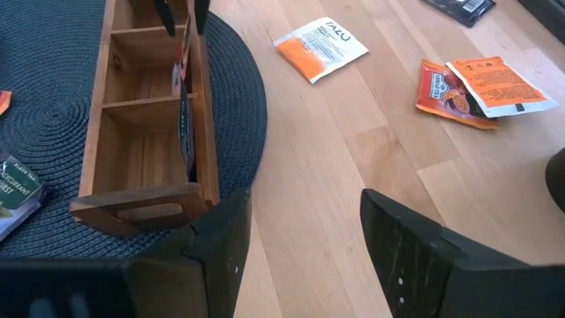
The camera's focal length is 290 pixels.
distance camera point [332, 280]
Use centimetres. No need to be exact. Return JSON.
Answer: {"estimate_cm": 20}
What's the distance from my viewpoint to point [401, 299]? Use centimetres. No need to be exact. Return JSON.
Answer: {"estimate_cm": 8}
What depth would a depth sensor at the camera report for point [444, 263]? Use centimetres. No need to be exact. Return JSON.
Answer: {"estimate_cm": 6}
is point [31, 114] more distant from the lens than point [101, 67]
Return JSON.
Answer: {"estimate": true}
